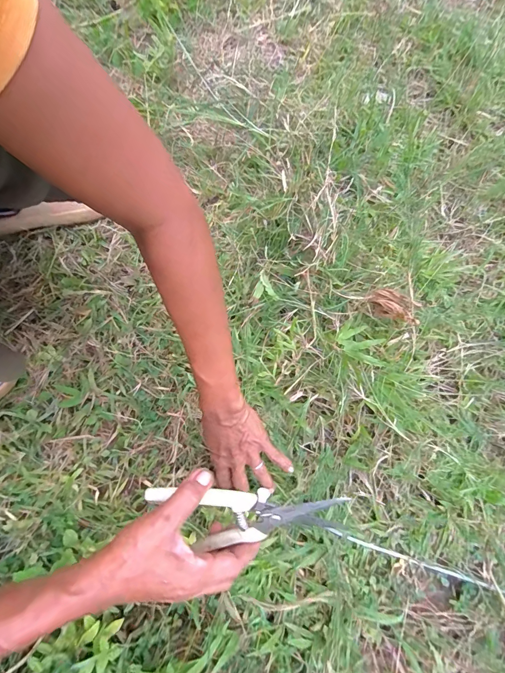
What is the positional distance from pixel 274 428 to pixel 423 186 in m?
0.49

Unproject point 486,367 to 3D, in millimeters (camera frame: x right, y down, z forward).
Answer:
(359, 48, 529)

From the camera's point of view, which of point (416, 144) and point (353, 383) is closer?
point (353, 383)

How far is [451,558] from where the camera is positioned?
477 mm

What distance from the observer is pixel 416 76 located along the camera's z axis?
2.126ft

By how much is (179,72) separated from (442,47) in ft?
1.64

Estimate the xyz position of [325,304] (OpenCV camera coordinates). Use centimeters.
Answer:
(10.8, -4.8, 51.2)

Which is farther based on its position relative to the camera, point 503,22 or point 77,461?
point 503,22

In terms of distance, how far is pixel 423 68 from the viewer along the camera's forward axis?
64.4cm

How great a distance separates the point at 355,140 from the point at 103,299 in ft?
1.69

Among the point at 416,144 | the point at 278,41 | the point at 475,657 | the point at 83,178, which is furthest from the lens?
the point at 278,41

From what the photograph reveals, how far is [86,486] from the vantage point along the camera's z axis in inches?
18.86

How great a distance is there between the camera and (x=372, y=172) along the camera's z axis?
590mm

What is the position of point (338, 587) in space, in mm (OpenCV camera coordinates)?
(114, 331, 460)

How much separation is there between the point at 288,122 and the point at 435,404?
481 millimetres

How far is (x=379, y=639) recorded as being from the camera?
0.44m

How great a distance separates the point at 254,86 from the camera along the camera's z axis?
22.30 inches

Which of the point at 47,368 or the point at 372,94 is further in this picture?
the point at 372,94

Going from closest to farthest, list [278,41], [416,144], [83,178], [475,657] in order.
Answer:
[83,178]
[475,657]
[416,144]
[278,41]

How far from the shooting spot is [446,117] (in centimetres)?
63.3

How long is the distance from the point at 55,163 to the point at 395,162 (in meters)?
0.58

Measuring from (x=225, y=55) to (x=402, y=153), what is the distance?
15.40 inches

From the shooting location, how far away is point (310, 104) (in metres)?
0.58
